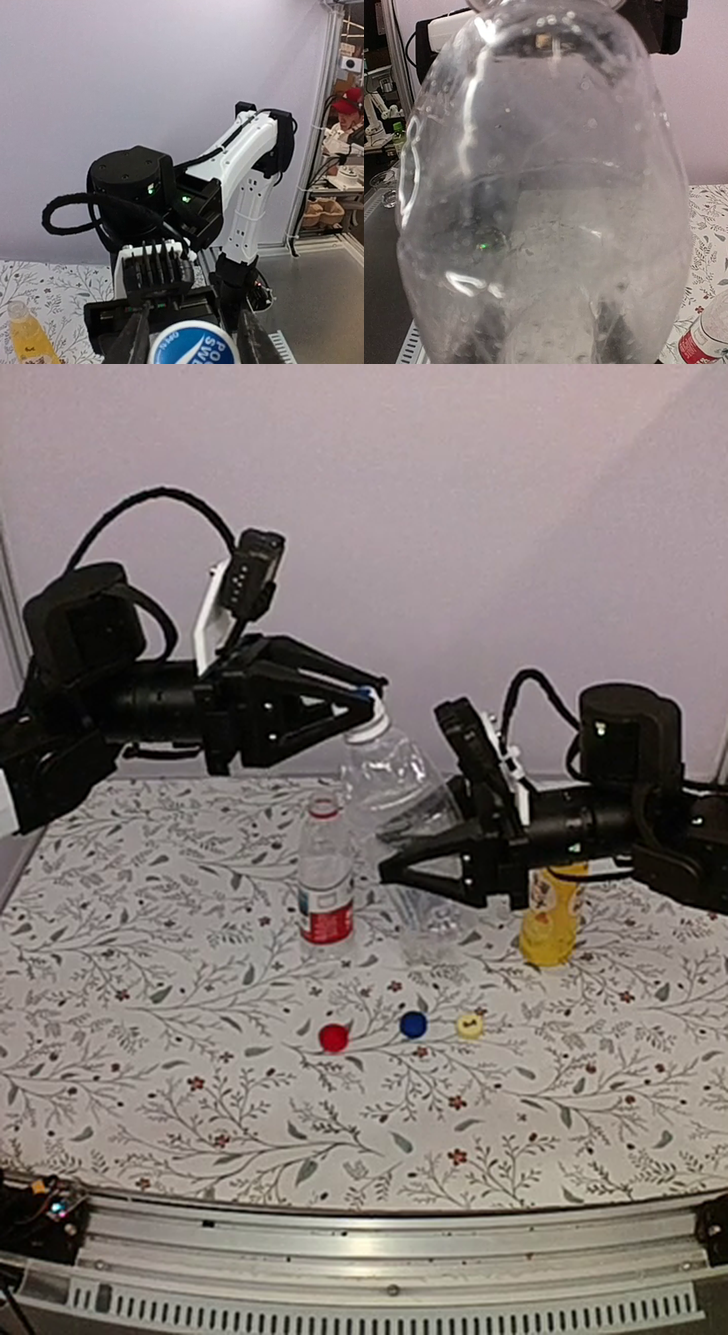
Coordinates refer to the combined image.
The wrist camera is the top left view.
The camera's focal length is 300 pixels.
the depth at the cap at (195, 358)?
~8 centimeters
